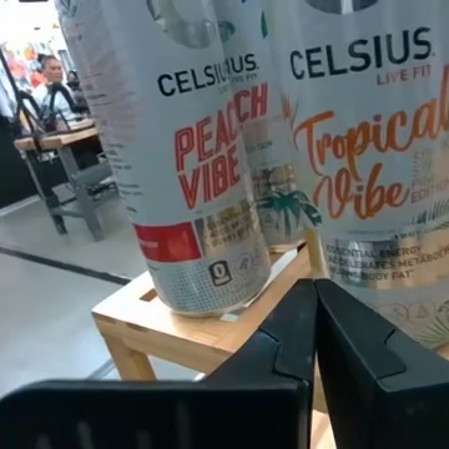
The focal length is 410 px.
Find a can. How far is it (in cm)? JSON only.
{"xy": [145, 44], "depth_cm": 13.2}
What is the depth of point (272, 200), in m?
0.199
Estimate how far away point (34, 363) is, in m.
1.866
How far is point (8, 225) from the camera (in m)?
4.041
